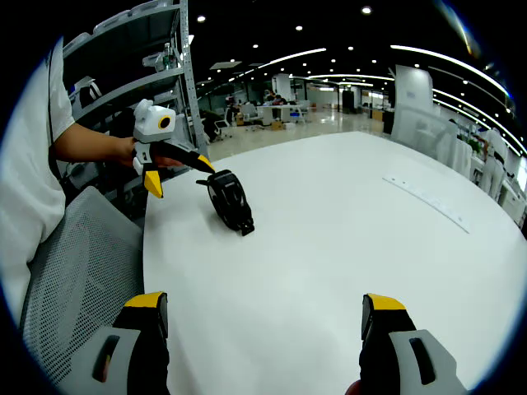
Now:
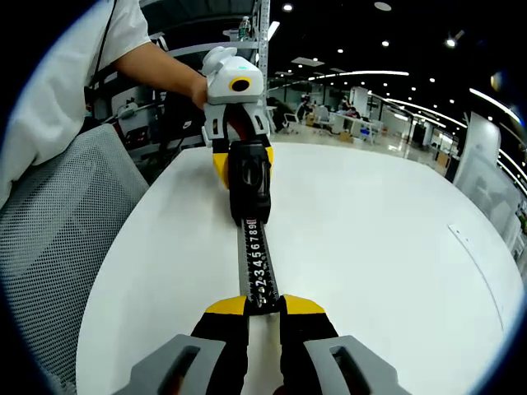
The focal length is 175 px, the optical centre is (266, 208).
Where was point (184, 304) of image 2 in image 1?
[231, 290]
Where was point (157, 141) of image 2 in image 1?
[113, 188]
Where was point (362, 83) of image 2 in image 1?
[282, 69]
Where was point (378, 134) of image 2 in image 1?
[308, 112]
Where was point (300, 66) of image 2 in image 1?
[218, 71]
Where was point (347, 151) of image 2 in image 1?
[286, 144]
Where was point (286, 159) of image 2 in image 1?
[241, 169]
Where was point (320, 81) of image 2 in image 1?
[240, 79]
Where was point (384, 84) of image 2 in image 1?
[304, 64]
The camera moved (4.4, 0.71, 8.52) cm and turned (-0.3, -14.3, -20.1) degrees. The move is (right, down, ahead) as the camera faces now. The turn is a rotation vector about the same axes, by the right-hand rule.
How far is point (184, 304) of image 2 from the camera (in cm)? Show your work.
Same point in image 1: (231, 290)
Lens distortion: too large to triangulate
Depth by eye ≈ 12.1 cm
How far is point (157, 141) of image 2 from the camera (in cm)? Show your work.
Same point in image 1: (113, 188)
Lens distortion: too large to triangulate
Depth by eye ≈ 101.0 cm
